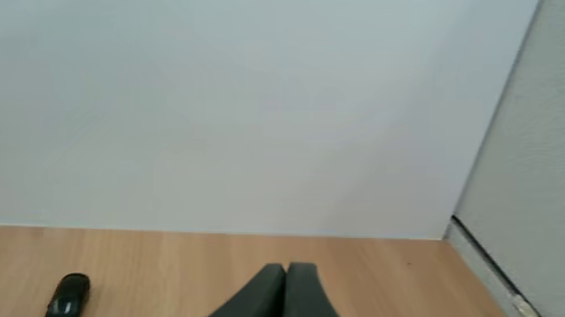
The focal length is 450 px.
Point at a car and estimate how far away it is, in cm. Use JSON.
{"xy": [65, 306], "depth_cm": 39.3}
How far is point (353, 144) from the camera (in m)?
0.560
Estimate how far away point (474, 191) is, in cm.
62.8
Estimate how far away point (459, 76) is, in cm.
54.9
